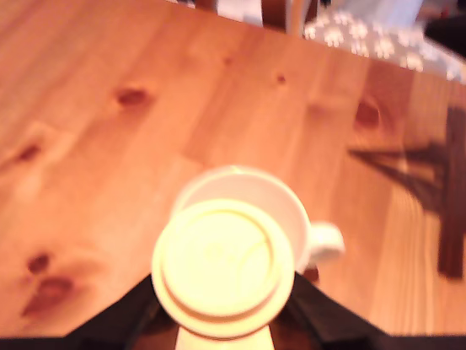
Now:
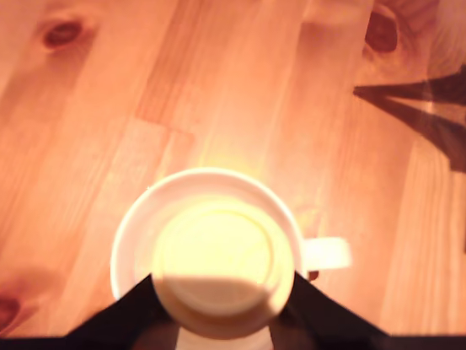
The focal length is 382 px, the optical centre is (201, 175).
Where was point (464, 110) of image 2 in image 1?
[432, 172]
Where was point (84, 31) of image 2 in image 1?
[148, 97]
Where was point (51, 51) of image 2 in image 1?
[123, 108]
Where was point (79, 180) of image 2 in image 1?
[133, 196]
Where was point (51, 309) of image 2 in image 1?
[99, 291]
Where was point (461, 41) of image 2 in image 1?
[427, 126]
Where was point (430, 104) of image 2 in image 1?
[405, 166]
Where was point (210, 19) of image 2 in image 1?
[240, 97]
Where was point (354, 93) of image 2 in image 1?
[347, 155]
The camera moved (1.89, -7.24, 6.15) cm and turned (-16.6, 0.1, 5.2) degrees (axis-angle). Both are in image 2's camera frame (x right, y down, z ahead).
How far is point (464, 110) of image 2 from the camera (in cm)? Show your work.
Match in image 1: (432, 172)
Lens distortion: small
With the camera's turn undone = (432, 172) rotated by (16.6, -0.1, -5.2) degrees = (437, 35)
Parallax in y = 35 - 110 = -75 px
Pixels from centre = 35 - 175 = -140 px
Depth = (focal length * move down - pixels from centre * move ahead) / parallax = (382 * (-7.24) - (-140) * 6.15) / (-75) = (-2765.68 - (-861)) / (-75) = -1904.68 / (-75) = 25.4 cm
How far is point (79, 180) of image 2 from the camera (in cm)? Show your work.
Match in image 1: (133, 196)
Lens distortion: small
With the camera's turn undone = (133, 196) rotated by (16.6, -0.1, -5.2) degrees = (128, 90)
Parallax in y = 90 - 180 = -90 px
Pixels from centre = 90 - 175 = -85 px
Depth = (focal length * move down - pixels from centre * move ahead) / parallax = (382 * (-7.24) - (-85) * 6.15) / (-90) = (-2765.68 - (-522.75)) / (-90) = -2242.93 / (-90) = 24.9 cm
